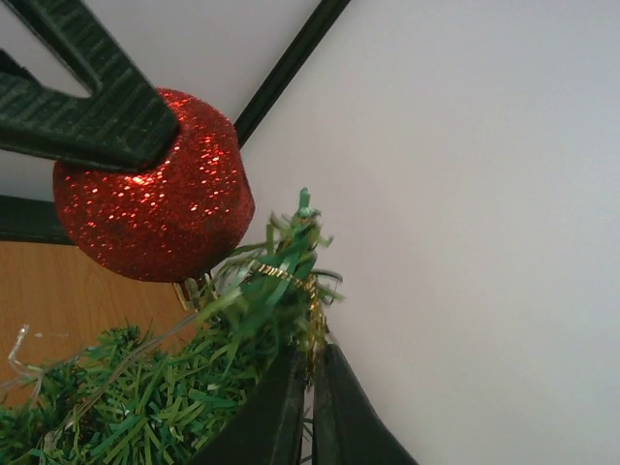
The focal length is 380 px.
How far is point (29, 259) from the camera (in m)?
0.557
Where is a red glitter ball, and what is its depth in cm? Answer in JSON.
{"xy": [160, 225], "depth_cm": 8.3}
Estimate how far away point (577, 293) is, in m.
0.402
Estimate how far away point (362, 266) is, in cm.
57.2
